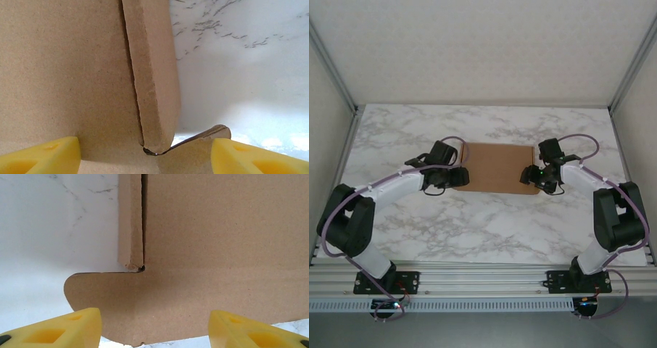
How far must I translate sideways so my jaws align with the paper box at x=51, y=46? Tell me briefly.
1.8 inches left.
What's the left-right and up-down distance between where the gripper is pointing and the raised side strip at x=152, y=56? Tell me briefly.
0.1 inches right and 1.6 inches up, roughly.
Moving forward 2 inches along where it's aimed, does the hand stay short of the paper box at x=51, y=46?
no
